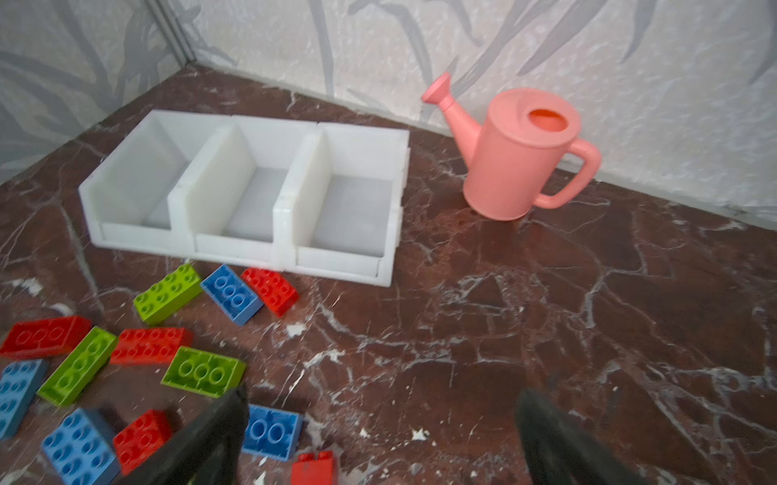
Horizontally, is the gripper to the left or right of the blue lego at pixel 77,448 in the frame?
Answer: right
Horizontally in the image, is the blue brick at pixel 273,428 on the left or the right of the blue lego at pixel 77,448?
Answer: right
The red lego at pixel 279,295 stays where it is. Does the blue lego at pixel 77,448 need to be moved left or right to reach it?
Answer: right
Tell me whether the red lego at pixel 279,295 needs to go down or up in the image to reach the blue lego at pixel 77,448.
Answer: down
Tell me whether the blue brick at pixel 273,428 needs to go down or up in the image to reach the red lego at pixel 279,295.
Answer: up
